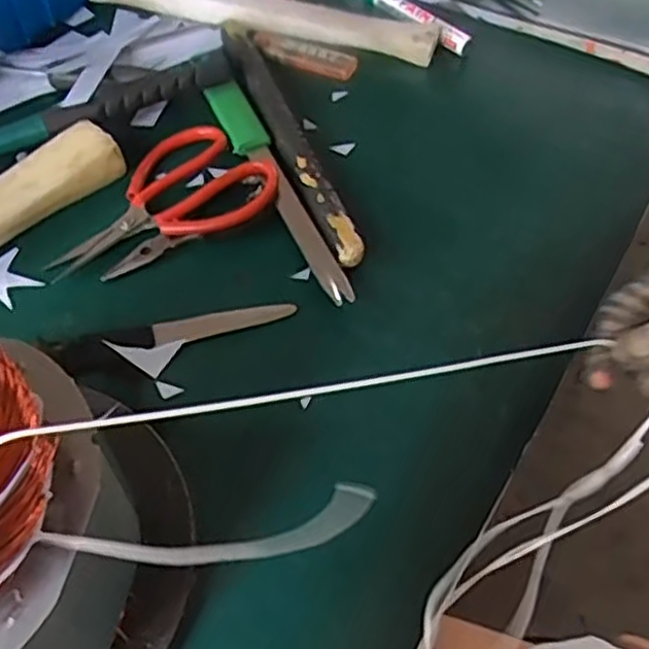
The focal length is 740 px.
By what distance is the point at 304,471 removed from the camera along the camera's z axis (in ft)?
1.227

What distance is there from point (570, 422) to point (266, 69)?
0.333m

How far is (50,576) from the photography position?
24.3 cm

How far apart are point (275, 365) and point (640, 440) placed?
0.657 ft

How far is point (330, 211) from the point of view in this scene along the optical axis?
470mm

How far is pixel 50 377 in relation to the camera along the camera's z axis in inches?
11.44

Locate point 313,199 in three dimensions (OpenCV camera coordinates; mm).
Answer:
(-7, -81, 479)

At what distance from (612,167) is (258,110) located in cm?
25.7

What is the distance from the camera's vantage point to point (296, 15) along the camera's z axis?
58.4 cm

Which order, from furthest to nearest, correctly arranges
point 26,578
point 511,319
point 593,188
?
point 593,188 → point 511,319 → point 26,578

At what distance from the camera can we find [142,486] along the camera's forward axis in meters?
0.369

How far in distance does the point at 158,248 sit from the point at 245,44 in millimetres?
202

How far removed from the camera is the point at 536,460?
16.72 inches

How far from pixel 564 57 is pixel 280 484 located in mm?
414

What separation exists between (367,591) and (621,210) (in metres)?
0.311

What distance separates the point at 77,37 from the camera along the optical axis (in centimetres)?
61.3

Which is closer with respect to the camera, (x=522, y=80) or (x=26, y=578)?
(x=26, y=578)

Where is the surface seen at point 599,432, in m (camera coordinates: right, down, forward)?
(0.150, 0.059, 0.411)

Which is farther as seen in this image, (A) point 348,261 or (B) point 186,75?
(B) point 186,75

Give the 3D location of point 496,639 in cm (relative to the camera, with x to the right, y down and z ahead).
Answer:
(12.4, 22.9, 54.2)

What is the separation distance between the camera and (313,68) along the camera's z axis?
1.880ft

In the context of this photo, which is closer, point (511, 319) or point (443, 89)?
point (511, 319)

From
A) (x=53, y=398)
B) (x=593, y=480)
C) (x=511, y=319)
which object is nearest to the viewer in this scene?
(x=53, y=398)
